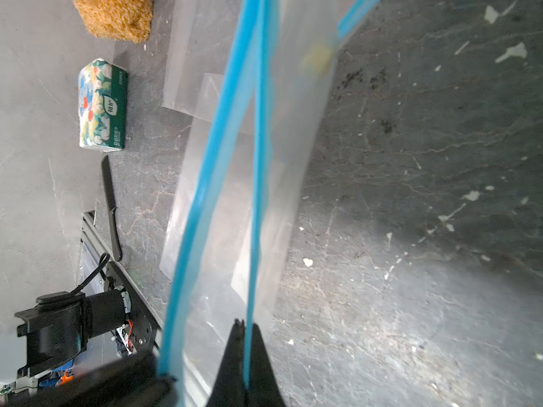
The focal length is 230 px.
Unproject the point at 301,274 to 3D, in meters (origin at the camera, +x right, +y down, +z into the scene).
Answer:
(0.025, 0.058, 0.203)

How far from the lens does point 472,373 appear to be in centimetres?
14.3

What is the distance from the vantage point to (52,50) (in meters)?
0.420

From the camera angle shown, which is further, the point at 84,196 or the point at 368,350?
the point at 84,196

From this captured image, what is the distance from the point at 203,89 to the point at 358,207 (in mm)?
228

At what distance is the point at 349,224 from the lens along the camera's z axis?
18.1cm

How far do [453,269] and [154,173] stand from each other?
1.201 ft

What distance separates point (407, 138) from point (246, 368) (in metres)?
0.159

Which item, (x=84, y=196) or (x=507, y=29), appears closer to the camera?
(x=507, y=29)

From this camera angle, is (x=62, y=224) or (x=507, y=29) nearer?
(x=507, y=29)

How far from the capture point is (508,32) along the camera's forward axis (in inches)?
5.36

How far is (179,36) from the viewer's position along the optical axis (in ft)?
1.008

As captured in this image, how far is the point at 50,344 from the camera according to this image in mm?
274

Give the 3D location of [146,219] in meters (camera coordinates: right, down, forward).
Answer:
(-0.210, 0.025, 0.361)

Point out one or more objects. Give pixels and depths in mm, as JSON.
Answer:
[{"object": "black comb", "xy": [110, 207], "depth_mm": 437}]

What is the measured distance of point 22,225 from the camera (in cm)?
46.1

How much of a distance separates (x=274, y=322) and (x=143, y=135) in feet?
1.117

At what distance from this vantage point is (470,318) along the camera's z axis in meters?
0.144
